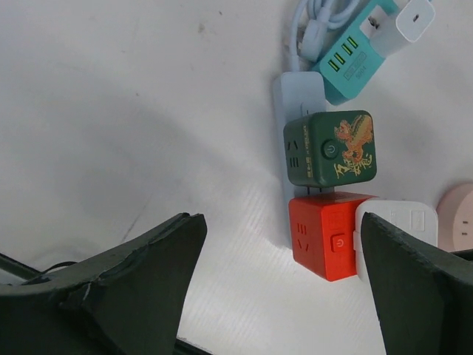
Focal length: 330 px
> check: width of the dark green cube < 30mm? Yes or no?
no
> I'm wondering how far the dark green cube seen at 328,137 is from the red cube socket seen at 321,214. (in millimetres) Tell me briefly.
Estimated: 58mm.
